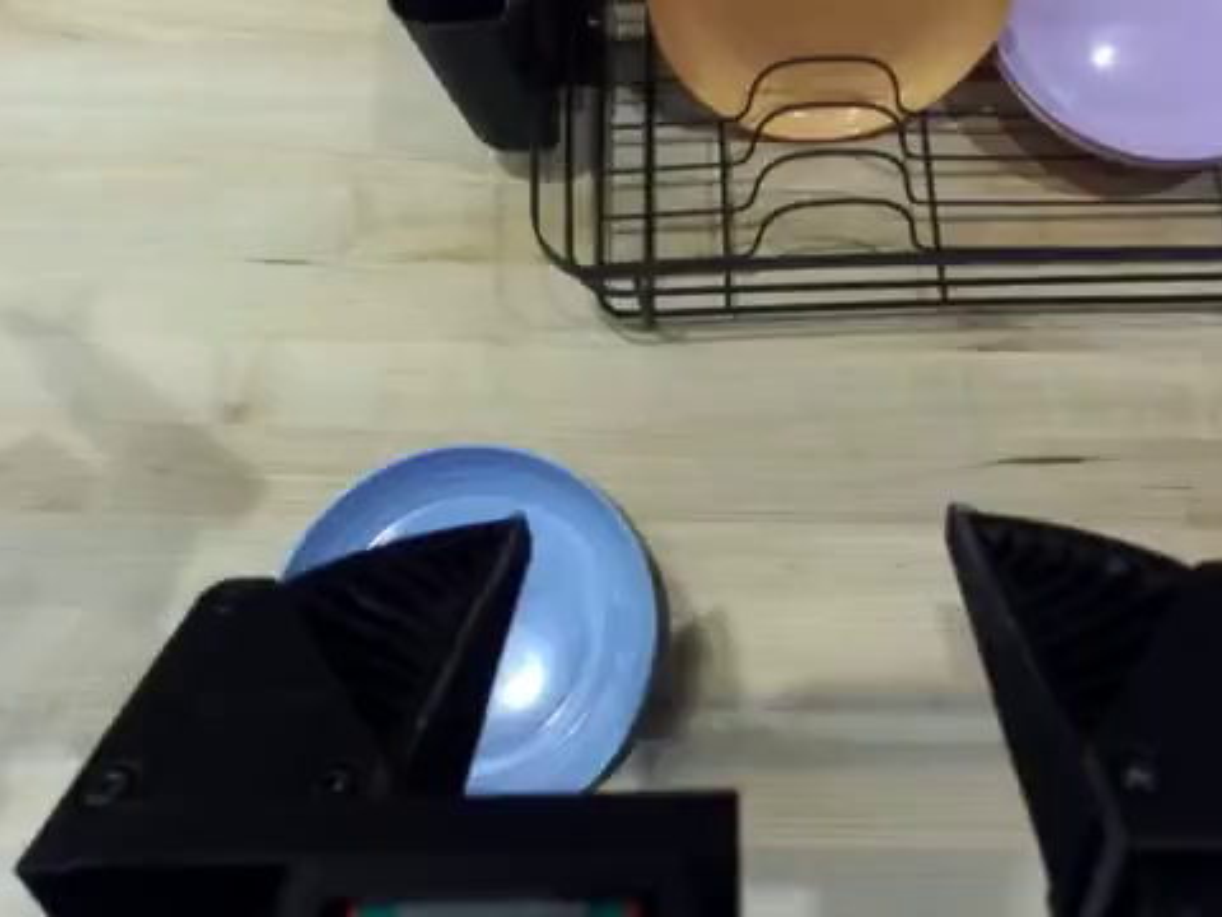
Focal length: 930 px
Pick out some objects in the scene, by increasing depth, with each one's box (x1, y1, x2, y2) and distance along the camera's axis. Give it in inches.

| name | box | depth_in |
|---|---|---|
| black utensil holder | [390, 0, 555, 153] | 15.8 |
| blue plate | [283, 446, 659, 795] | 17.1 |
| orange bowl | [647, 0, 1008, 140] | 18.9 |

